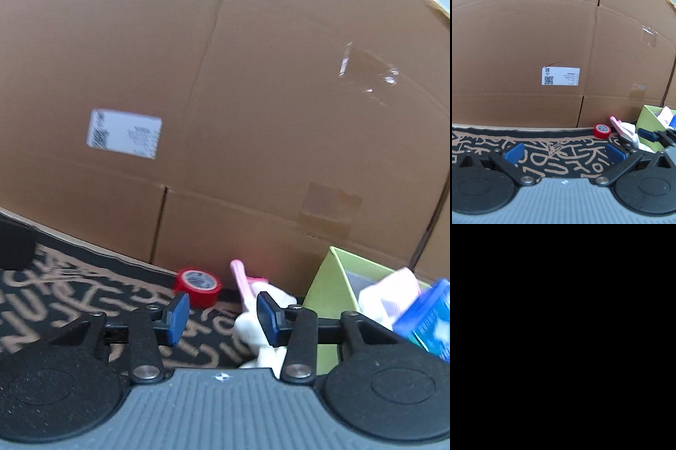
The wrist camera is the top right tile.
camera depth of the white label located at (561,76): 11 in.
camera depth of the red tape roll located at (601,130): 13 in.
camera depth of the green box located at (650,124): 11 in.
camera depth of the tall cardboard wall located at (561,51): 10 in.
camera depth of the point at (552,57): 10 in.
camera depth of the point at (485,132): 11 in.
the point at (569,112) observed depth: 13 in.
